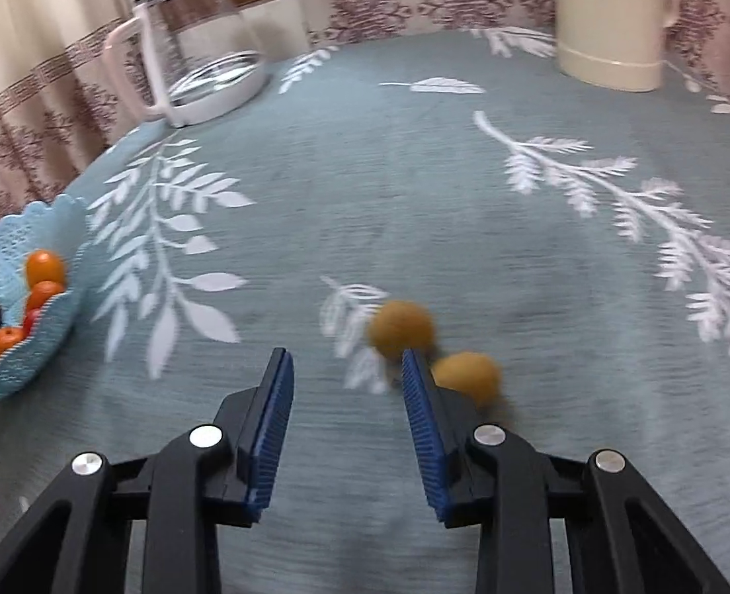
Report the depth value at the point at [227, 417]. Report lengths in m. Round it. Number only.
0.09
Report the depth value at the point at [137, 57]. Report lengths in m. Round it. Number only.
0.55
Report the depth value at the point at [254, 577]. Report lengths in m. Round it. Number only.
0.12
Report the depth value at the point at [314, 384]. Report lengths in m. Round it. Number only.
0.18
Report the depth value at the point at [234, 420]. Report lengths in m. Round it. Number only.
0.09
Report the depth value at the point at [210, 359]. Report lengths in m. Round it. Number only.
0.20
